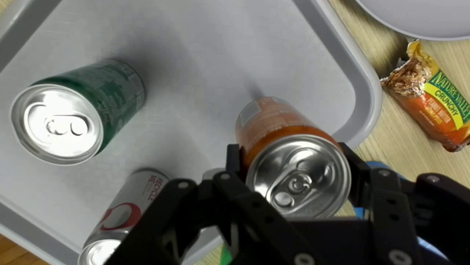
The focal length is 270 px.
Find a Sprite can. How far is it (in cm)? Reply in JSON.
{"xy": [120, 92], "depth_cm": 20.1}
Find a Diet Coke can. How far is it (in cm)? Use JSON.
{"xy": [128, 214], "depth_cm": 22.5}
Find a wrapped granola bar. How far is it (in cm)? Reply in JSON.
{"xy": [437, 99], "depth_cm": 25.4}
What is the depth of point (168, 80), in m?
0.26
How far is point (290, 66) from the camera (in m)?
0.26
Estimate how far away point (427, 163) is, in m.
0.31
